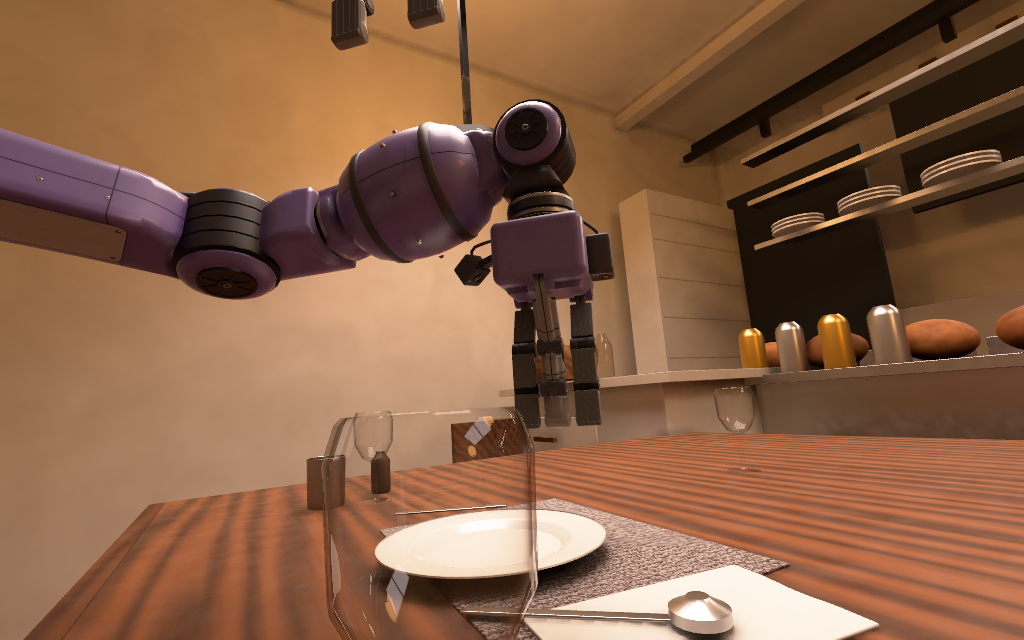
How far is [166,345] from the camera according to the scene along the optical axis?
2.260 m

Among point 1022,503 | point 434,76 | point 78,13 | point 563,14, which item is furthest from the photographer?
point 434,76

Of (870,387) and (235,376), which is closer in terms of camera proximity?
(870,387)

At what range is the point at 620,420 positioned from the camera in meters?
2.070

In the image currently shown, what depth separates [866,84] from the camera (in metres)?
3.657

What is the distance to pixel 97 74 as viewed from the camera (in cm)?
231.5

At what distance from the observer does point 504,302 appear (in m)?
3.285

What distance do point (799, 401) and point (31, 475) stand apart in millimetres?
3240

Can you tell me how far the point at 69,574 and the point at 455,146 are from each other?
2644 millimetres

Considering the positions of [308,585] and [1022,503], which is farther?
[1022,503]

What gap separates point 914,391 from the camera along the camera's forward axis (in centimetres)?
168.1

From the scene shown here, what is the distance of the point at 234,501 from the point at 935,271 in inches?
171.53

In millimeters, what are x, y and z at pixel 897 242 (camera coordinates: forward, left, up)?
(3538, -2902, 583)

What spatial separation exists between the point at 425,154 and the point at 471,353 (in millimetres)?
2698

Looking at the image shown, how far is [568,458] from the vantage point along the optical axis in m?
1.353

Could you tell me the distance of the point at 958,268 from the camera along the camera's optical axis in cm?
323.6

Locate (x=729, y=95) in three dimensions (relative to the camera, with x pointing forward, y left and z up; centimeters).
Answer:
(407.5, -188.6, 194.6)

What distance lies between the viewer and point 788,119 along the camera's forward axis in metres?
4.267

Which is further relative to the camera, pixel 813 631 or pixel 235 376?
pixel 235 376

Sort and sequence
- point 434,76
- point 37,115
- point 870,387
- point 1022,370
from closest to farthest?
point 1022,370
point 870,387
point 37,115
point 434,76

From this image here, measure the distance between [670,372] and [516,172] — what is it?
4.984 ft

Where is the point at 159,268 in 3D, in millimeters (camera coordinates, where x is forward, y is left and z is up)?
(469, 352, 51)

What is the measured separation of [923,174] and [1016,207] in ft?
5.317
